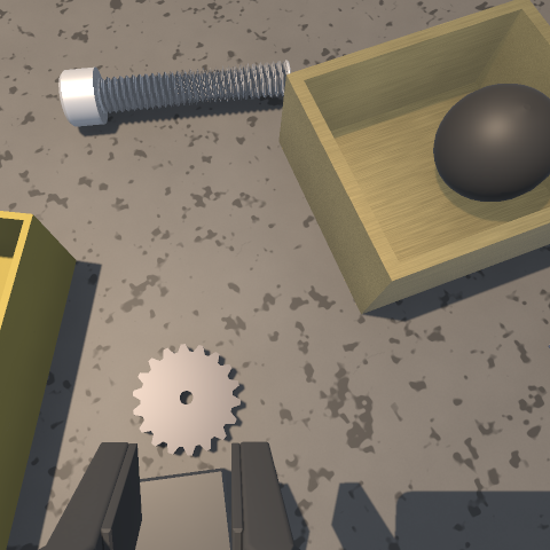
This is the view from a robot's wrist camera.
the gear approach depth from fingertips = 4 inches
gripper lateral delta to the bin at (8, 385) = 3 inches to the left
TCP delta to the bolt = 1 inch to the left; 4 inches up; 8 inches forward
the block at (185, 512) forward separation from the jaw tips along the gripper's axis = 3 inches
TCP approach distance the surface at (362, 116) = 8 inches
